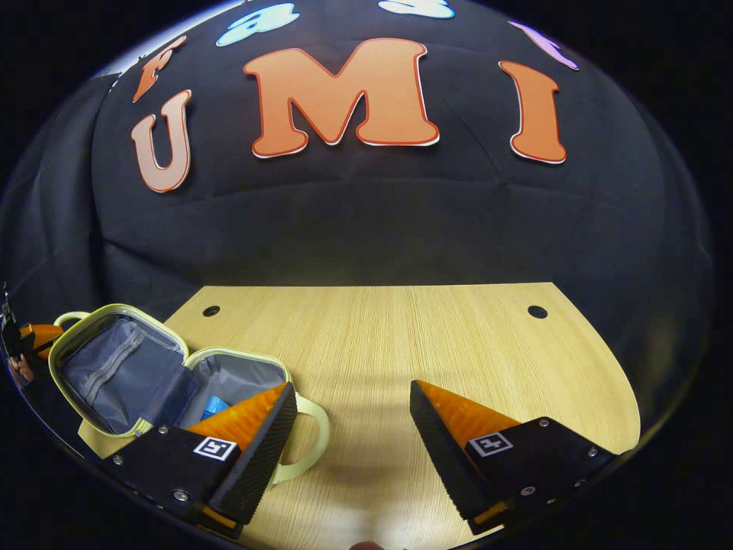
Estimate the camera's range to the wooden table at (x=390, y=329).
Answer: 48.8 cm.
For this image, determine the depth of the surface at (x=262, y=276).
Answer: 62.6 cm.
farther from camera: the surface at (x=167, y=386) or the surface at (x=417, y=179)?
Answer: The surface at (x=417, y=179).
